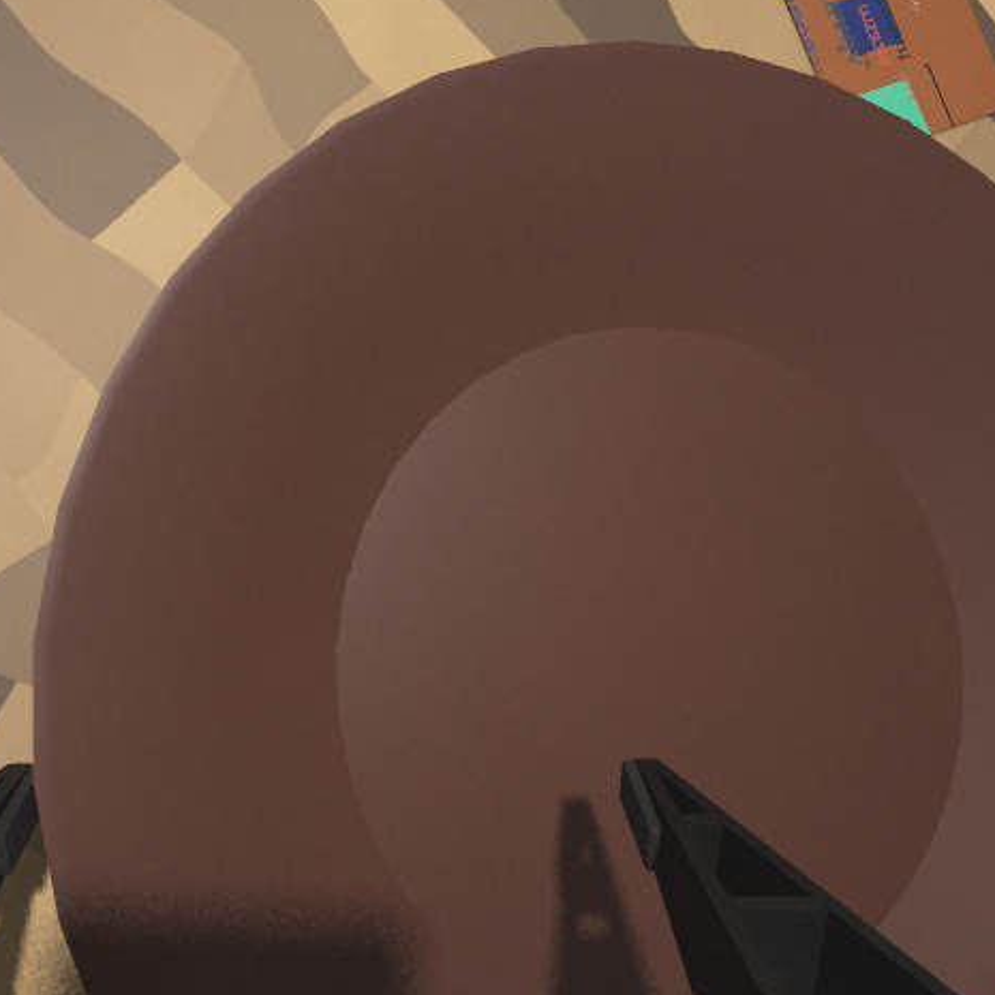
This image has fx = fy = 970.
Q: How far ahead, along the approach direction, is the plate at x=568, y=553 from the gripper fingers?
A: approx. 50 millimeters
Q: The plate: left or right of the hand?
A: right
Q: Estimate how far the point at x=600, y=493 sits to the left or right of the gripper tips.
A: right 55 millimeters
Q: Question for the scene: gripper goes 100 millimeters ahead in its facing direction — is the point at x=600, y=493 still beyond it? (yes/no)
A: no
